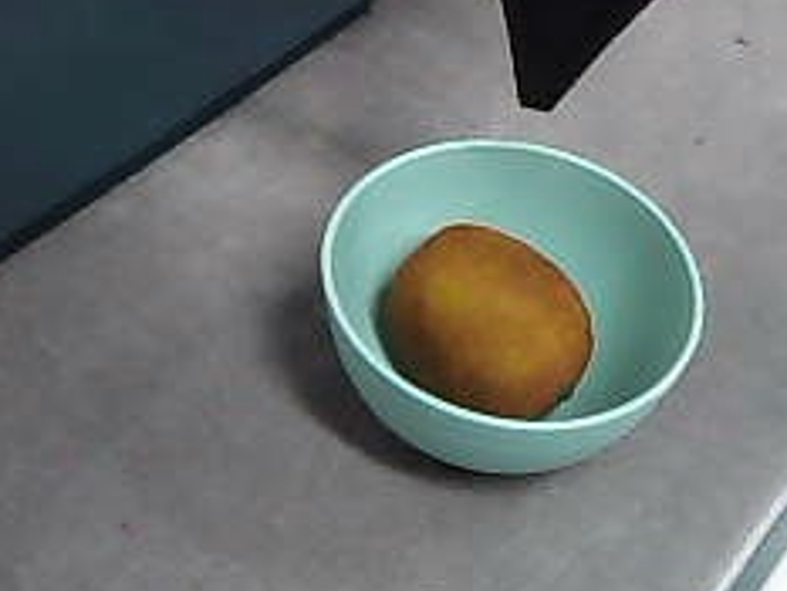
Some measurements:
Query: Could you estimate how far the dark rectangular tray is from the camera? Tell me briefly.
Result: From the lens, the dark rectangular tray is about 23.4 in away.
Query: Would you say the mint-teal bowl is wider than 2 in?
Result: yes
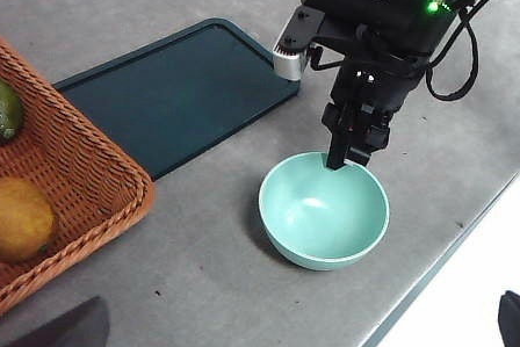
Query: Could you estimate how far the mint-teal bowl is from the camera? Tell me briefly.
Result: From the lens, the mint-teal bowl is about 21.0 in away.
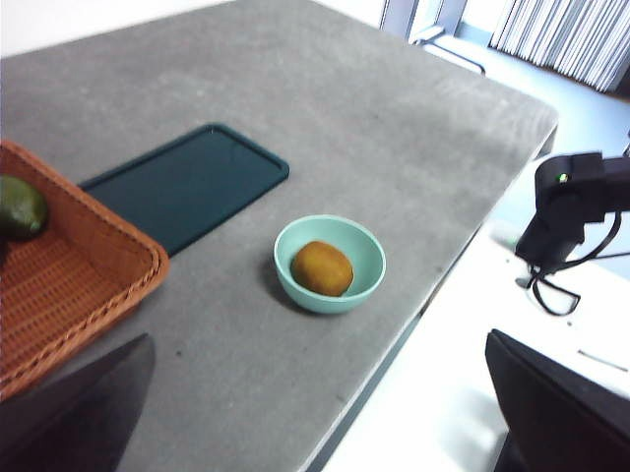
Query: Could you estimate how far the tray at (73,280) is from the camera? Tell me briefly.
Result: From the lens, the tray at (73,280) is about 17.8 in away.
